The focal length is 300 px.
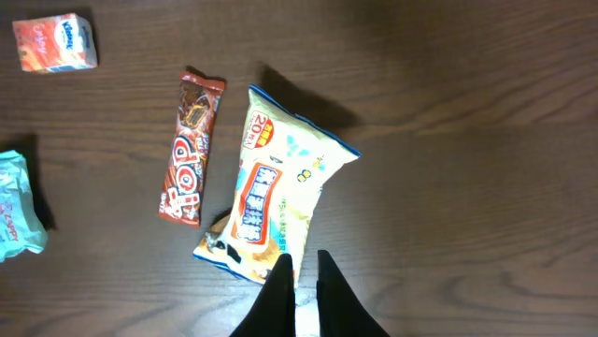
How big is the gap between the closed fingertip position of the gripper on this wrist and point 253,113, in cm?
23.9

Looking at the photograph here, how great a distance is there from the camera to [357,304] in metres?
0.061

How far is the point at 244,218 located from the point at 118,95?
0.223 meters

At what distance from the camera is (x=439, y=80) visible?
363 millimetres

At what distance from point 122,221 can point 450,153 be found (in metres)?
0.413

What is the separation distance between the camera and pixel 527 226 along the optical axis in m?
0.373

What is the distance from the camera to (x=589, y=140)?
36.7cm

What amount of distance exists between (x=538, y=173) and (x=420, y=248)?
171 millimetres

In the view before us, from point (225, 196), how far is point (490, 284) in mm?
349

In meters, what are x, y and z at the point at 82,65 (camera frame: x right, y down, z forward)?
(-0.248, -0.117, 0.349)

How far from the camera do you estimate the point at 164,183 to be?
0.358 metres

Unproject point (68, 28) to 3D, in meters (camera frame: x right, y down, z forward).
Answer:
(-0.252, -0.153, 0.333)

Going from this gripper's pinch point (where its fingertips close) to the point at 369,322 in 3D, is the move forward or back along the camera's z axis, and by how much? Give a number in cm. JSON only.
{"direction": "back", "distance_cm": 3.9}

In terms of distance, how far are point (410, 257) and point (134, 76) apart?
0.405 metres

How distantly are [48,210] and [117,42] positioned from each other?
224 millimetres

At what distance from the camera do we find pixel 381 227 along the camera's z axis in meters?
0.374

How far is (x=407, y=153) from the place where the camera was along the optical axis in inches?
14.52

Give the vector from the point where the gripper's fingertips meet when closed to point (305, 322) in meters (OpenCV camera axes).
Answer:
(0.011, 0.161, 0.287)

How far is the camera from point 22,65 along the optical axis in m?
0.342

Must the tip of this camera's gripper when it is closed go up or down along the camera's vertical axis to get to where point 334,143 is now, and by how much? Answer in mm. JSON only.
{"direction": "up", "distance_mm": 59}

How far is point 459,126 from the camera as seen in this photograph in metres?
0.367

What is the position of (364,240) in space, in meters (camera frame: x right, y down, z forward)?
(0.085, 0.090, 0.375)
